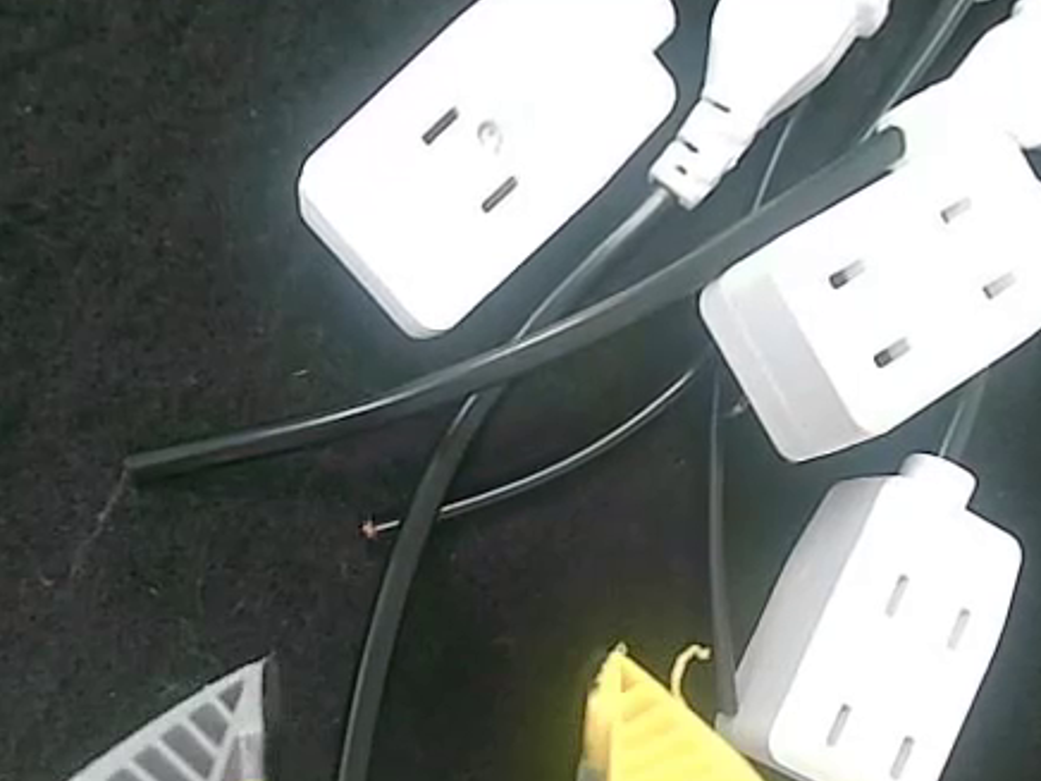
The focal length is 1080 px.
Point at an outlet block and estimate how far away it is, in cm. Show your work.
Position in the image: (521, 118)
Edges: (426, 48), (579, 212)
Span in pixels = sqrt((579 - 426)^2 + (212 - 48)^2) = 224 px
Physical span: about 2.9 cm
Distance from the camera = focal length * physical span / span in pixels = 1080 * 2.9 / 224 = 14.0 cm
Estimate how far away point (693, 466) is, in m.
0.17
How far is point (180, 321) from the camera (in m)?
0.16
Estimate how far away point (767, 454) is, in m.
0.17
